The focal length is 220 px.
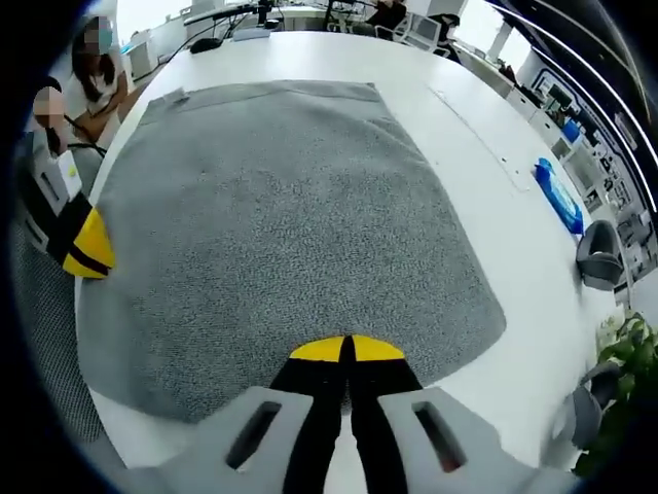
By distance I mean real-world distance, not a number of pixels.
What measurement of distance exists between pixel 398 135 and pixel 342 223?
13.8 cm

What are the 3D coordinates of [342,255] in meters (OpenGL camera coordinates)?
(0.001, -0.011, -0.143)

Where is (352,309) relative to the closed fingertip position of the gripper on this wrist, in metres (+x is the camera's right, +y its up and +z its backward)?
(-0.004, 0.013, -0.001)

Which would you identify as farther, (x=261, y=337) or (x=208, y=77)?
(x=208, y=77)

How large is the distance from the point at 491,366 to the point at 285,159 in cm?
24.9

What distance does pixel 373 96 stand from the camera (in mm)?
255

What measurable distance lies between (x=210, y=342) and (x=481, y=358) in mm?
194

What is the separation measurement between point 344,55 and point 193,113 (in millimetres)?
346

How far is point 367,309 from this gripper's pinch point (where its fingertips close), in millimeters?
13

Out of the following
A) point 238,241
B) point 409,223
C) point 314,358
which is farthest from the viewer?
point 409,223

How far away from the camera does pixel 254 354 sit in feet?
0.35

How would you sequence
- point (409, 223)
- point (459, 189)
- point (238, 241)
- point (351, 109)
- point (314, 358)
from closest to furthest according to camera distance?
1. point (314, 358)
2. point (238, 241)
3. point (409, 223)
4. point (459, 189)
5. point (351, 109)

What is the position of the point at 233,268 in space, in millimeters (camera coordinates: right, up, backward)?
(-68, -18, -125)

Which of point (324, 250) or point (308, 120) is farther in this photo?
point (308, 120)

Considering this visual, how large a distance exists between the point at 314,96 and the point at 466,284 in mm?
265

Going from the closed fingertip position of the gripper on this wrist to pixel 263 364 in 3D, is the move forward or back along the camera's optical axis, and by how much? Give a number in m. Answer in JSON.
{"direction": "back", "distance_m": 0.024}

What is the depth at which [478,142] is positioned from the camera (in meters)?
0.27

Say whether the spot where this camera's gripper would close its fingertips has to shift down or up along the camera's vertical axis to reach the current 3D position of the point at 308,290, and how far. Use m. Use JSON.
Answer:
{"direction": "up", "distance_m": 0.024}

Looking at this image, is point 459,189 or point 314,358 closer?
point 314,358

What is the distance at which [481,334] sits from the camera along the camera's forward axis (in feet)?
0.44

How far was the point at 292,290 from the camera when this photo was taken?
12.7 cm

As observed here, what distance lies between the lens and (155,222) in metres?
0.12

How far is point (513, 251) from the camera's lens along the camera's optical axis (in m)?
0.18

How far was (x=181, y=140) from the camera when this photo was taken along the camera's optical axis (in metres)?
0.17

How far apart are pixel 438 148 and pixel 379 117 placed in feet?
0.26

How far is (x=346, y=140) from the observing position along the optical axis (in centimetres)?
19.6

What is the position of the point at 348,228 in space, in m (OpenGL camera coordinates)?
(0.005, 0.007, -0.152)
